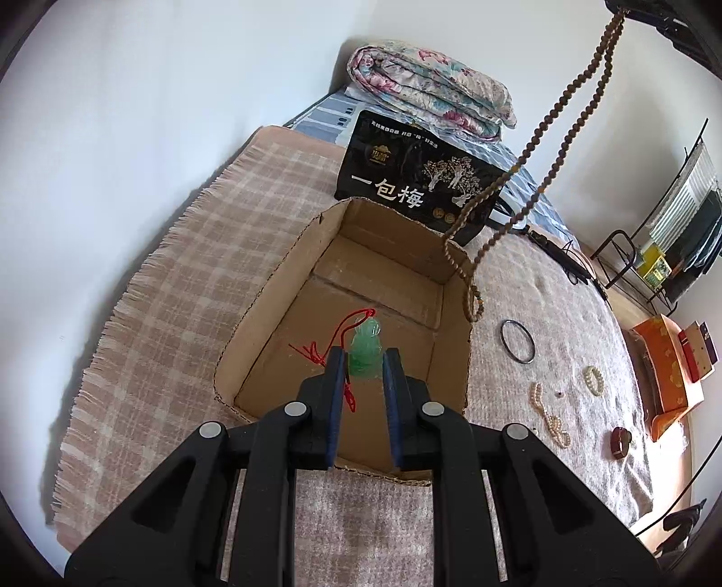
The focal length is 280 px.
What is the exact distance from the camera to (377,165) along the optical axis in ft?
1.195

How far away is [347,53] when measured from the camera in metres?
0.855

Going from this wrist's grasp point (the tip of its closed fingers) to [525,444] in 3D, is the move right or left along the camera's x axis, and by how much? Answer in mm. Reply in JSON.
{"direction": "right", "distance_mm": 44}

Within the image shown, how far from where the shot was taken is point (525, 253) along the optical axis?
50.7 cm

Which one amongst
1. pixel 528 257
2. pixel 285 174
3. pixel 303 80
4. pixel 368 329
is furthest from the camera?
pixel 303 80

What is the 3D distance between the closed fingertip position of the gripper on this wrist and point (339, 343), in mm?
128

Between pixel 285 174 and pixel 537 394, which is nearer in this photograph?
pixel 537 394

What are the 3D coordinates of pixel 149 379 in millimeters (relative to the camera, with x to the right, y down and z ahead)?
(-185, 83, 179)

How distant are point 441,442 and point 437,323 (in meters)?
0.252

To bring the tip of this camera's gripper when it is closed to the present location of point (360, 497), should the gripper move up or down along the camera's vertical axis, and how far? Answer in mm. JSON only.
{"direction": "down", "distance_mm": 139}

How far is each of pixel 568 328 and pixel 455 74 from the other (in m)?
0.976

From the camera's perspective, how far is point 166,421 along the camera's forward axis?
6.51 inches

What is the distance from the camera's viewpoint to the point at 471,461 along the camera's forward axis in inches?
2.12

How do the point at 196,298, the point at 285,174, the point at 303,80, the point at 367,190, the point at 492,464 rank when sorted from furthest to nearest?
the point at 303,80, the point at 285,174, the point at 367,190, the point at 196,298, the point at 492,464

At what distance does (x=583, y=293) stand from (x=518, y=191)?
0.475 m

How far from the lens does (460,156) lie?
0.339 m

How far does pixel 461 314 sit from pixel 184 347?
269mm

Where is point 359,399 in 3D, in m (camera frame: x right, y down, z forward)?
(-0.002, 0.100, 0.229)

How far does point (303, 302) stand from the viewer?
0.274 m

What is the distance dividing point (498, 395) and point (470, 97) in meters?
1.102

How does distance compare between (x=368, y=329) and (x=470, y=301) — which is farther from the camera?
(x=470, y=301)

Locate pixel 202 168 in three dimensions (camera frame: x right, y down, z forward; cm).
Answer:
(-23.2, -16.9, 33.2)

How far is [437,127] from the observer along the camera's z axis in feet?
3.289

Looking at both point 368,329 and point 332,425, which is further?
point 368,329

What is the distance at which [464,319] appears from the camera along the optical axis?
26.3cm

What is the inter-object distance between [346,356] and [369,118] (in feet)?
1.075

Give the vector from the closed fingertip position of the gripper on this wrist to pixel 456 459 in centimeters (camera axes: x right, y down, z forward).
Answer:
(2.3, 0.8, -7.5)
